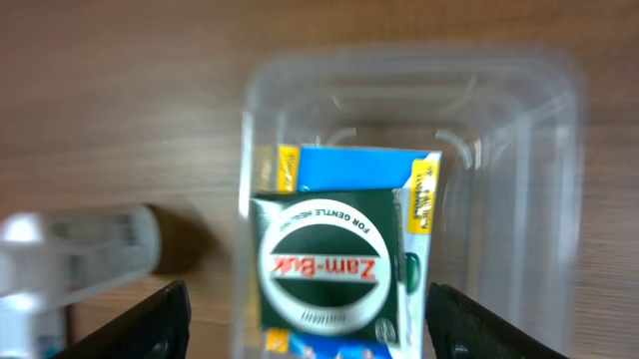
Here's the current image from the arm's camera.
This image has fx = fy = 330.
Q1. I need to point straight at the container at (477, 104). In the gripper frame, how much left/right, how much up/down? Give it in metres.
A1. 0.108m right / 0.026m up

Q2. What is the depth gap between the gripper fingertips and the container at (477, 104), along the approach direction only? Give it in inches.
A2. 5.8in

